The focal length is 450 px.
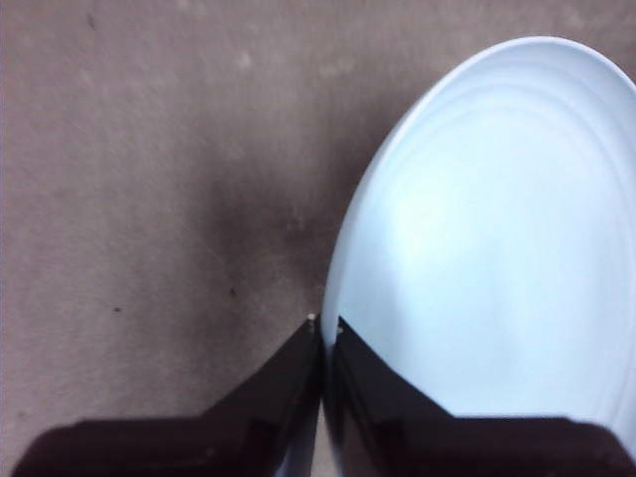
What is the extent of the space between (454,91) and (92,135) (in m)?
0.284

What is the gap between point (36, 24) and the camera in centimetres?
37.5

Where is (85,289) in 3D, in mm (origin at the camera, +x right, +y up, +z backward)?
(-152, -34, -301)

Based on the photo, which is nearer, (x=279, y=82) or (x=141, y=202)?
(x=141, y=202)

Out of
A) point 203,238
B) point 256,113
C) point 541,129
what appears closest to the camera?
point 541,129

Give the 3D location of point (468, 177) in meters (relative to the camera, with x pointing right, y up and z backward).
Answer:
(0.057, 0.023, -0.171)

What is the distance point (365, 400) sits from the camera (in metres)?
0.084

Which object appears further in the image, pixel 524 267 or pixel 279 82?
pixel 279 82

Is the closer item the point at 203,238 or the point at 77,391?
the point at 77,391

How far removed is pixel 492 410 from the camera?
0.584ft

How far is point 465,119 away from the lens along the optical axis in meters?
0.165

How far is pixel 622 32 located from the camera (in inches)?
17.07

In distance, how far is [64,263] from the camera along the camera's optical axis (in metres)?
0.306

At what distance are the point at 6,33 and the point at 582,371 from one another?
465 mm

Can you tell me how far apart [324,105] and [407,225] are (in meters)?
0.238

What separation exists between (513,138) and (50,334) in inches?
11.28

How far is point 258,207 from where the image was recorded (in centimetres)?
33.5

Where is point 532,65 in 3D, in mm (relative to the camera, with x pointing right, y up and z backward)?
(80, 64, -168)

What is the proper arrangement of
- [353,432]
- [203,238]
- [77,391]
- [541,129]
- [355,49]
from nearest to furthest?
1. [353,432]
2. [541,129]
3. [77,391]
4. [203,238]
5. [355,49]

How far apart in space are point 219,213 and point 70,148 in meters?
0.120

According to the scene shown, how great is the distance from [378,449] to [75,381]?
0.269 m

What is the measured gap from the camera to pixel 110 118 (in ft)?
1.146

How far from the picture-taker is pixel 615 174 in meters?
0.204
